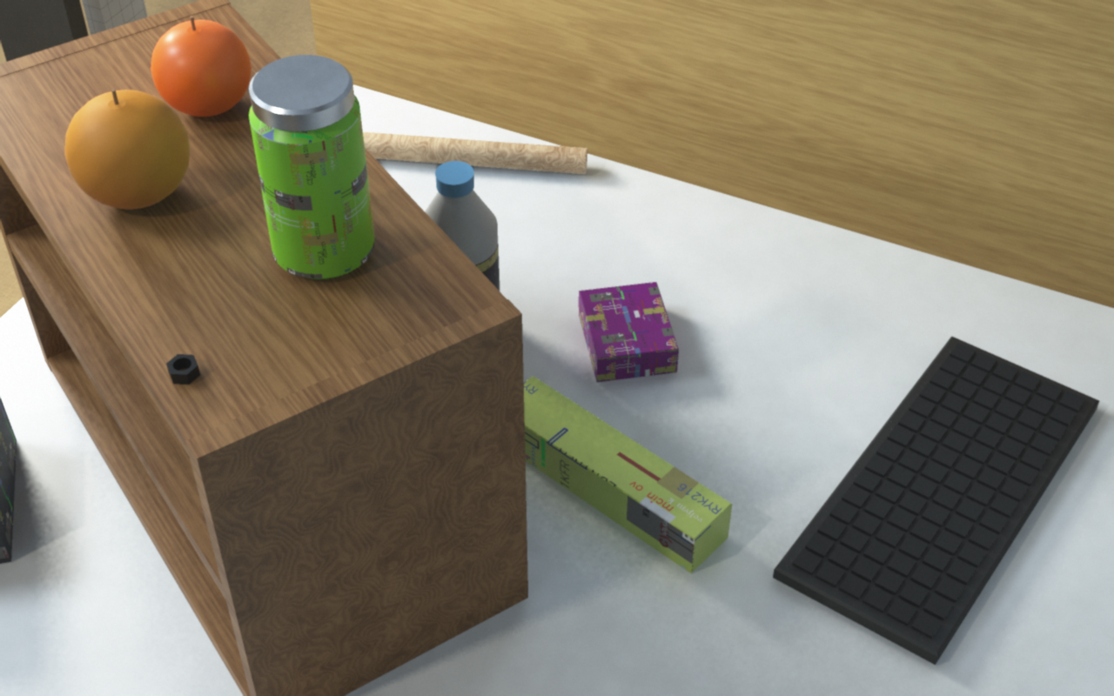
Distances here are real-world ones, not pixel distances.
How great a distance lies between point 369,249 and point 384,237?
27 mm

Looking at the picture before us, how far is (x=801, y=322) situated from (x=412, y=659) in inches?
18.32

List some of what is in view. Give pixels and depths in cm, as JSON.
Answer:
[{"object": "box", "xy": [627, 331], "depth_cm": 126.0}, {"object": "nut", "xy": [180, 364], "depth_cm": 87.0}]

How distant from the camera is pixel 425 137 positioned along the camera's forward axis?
1457 millimetres

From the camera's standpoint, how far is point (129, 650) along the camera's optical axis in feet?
3.511

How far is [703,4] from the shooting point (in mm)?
1412

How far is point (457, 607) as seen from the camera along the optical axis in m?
1.057

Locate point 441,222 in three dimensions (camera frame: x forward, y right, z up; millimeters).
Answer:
(1188, -90, 98)

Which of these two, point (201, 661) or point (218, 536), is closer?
point (218, 536)

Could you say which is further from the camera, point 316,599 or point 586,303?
point 586,303

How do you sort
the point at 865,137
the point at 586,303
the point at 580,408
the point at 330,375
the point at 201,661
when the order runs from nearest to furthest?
the point at 330,375, the point at 201,661, the point at 580,408, the point at 586,303, the point at 865,137

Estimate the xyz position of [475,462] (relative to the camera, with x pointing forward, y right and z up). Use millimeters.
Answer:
(967, -52, -73)

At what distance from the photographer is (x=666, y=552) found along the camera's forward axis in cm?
112.4

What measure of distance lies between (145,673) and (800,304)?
626 millimetres

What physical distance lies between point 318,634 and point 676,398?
0.391 m

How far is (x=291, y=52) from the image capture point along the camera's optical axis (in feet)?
10.074

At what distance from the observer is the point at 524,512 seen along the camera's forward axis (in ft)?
3.390

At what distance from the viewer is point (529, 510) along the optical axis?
45.70 inches
